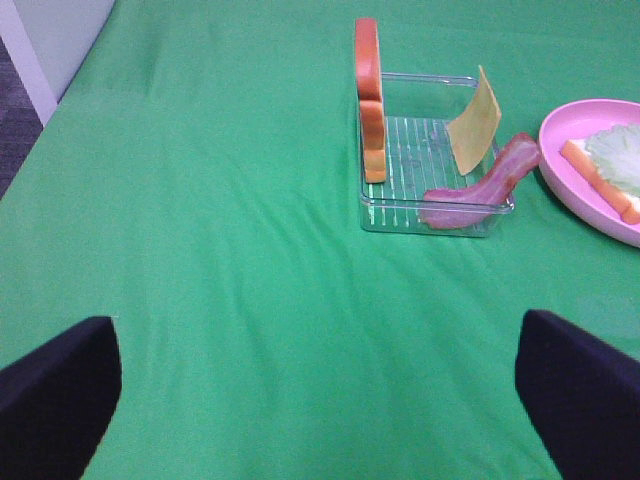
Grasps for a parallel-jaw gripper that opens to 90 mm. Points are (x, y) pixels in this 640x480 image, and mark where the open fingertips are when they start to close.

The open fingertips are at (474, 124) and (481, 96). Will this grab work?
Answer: No

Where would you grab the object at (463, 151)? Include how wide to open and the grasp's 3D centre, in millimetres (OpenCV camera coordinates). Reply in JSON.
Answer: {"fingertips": [[460, 91], [492, 146]], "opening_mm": 89, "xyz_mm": [160, -102, 503]}

